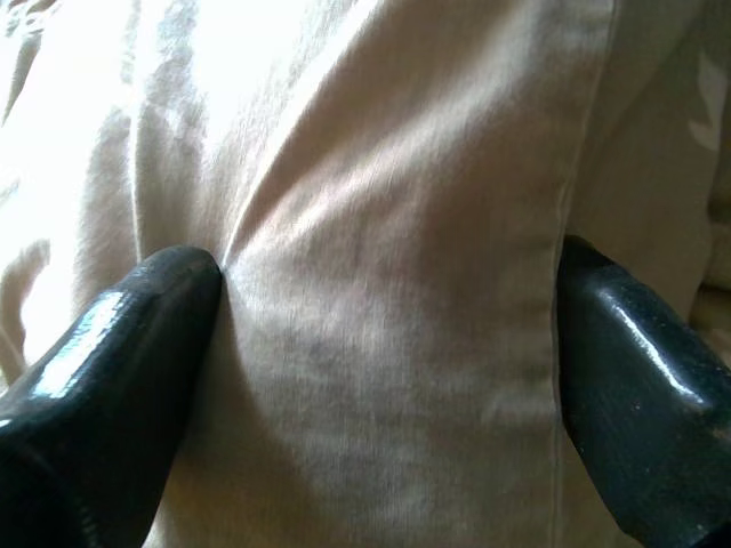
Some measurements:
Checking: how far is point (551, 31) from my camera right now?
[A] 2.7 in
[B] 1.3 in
A
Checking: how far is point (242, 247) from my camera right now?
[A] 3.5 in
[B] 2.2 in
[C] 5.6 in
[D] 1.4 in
A
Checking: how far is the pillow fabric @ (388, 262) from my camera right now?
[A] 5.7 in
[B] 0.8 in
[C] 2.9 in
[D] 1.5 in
C
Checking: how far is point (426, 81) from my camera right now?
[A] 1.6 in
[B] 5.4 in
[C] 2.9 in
C
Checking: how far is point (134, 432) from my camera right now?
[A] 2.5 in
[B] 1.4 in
A
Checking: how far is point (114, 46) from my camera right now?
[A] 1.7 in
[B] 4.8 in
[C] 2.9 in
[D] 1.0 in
B
